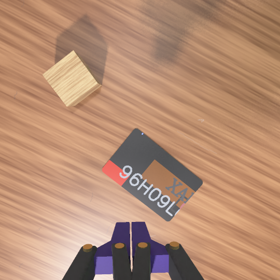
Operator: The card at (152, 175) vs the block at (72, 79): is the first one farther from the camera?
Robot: Yes
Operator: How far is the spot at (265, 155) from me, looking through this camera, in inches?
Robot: The spot at (265, 155) sits about 10.2 in away.
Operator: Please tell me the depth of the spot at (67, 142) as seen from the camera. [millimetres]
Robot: Its depth is about 249 mm.
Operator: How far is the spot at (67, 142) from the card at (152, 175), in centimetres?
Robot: It's about 8.8 cm.
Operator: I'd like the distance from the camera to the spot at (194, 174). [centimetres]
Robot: Roughly 25.9 cm from the viewpoint.
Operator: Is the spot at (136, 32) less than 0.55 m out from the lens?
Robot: Yes
